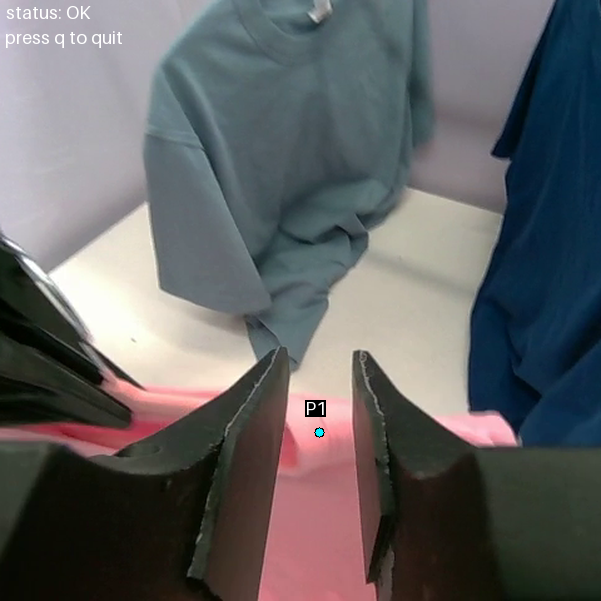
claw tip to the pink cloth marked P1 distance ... 6.4 cm
